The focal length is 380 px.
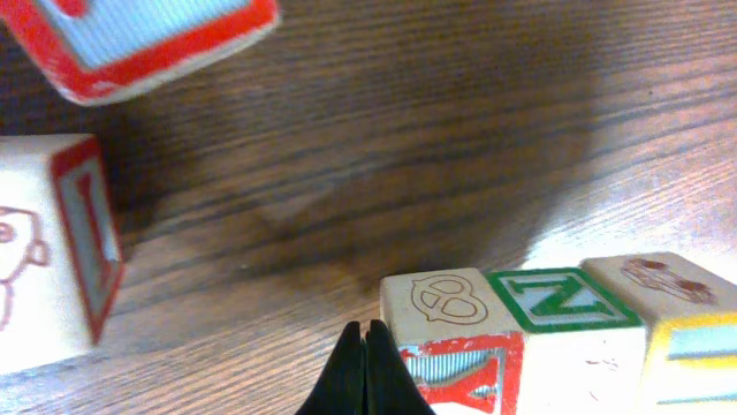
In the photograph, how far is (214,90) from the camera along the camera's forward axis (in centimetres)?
8.0

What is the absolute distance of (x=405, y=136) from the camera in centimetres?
10.1

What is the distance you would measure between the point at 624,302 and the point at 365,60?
0.295ft

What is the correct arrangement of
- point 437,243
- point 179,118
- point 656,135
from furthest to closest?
point 656,135 → point 437,243 → point 179,118

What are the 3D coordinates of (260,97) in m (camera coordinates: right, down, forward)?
(-0.024, -0.025, 0.084)

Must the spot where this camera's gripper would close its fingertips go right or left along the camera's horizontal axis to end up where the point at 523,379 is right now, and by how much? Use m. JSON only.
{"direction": "right", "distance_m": 0.036}

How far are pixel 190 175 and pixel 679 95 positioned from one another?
17.8 centimetres

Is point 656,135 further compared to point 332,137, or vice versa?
point 656,135

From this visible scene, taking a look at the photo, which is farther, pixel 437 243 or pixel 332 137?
pixel 437 243

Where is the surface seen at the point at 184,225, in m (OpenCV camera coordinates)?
(-0.042, 0.004, 0.085)

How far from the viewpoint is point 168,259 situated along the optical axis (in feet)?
0.279

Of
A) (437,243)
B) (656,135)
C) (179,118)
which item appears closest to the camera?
(179,118)

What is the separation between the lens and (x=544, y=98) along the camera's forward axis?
0.118m

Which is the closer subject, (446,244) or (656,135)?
(446,244)

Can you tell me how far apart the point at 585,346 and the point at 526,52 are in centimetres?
8.2

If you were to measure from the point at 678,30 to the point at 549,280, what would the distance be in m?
0.111

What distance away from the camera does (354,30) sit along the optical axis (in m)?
0.089

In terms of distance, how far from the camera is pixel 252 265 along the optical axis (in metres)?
0.094

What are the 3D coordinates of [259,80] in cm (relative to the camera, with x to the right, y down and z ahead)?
(-2.4, -2.9, 8.3)

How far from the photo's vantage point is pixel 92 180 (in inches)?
2.62

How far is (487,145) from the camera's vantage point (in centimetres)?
11.3

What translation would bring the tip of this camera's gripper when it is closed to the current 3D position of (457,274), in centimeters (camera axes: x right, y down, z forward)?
(2.6, -1.5, 1.0)

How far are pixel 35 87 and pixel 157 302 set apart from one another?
49 mm

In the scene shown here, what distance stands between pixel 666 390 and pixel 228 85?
0.124 metres

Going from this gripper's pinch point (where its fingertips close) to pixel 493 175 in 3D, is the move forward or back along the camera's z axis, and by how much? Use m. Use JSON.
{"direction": "forward", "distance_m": 0.022}

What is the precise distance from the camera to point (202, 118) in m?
0.080

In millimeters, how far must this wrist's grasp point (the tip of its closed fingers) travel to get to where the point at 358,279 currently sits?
18
